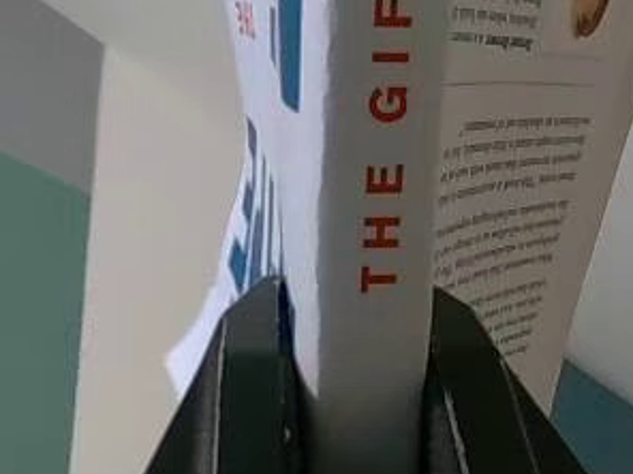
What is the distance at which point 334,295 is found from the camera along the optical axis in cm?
7.2

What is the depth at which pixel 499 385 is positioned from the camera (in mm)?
78

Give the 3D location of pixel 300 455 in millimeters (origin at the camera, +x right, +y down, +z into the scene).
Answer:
(-2, 19, 77)

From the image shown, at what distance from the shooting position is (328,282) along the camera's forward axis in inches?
2.81

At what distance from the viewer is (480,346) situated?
0.266 ft

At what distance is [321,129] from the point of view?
0.067 metres

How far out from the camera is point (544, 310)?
150 mm

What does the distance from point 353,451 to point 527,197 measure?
0.067m

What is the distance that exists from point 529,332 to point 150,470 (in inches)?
3.54

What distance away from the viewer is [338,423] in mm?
78

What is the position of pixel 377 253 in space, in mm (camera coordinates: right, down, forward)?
(5, 1, 72)

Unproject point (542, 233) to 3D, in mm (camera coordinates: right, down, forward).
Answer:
(36, -1, 141)

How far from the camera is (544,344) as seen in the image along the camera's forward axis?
151mm

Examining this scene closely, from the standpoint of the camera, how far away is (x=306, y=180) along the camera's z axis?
0.069m
